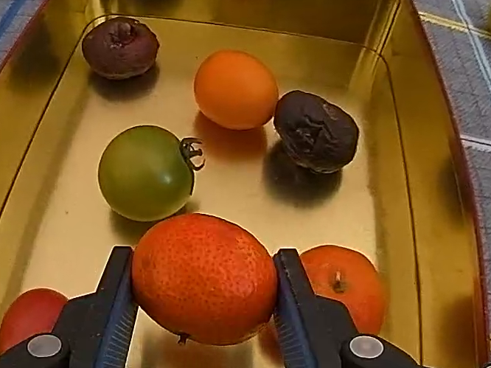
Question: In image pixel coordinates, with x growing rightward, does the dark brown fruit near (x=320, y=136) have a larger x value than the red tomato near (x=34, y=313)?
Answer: Yes.

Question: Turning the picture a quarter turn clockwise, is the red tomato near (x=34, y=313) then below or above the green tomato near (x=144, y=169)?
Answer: Above.

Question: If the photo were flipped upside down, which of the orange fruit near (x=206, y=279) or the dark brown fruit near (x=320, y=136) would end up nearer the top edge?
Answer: The orange fruit.

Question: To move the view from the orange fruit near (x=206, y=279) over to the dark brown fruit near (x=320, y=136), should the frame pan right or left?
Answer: Right.

